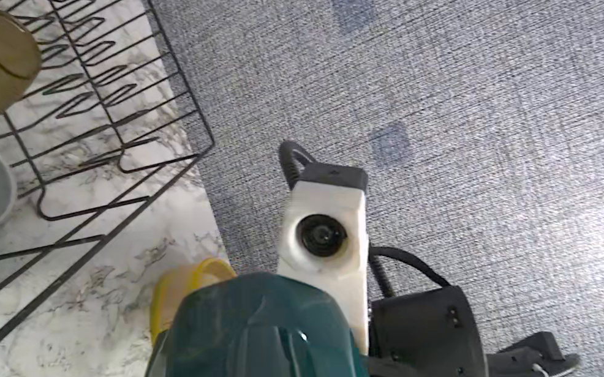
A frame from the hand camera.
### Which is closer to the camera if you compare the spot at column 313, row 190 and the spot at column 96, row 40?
the spot at column 313, row 190

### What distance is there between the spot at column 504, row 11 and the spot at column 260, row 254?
~57.6 centimeters

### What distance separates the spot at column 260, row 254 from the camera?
~81.6 centimeters

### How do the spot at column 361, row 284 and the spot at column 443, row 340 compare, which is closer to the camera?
the spot at column 361, row 284

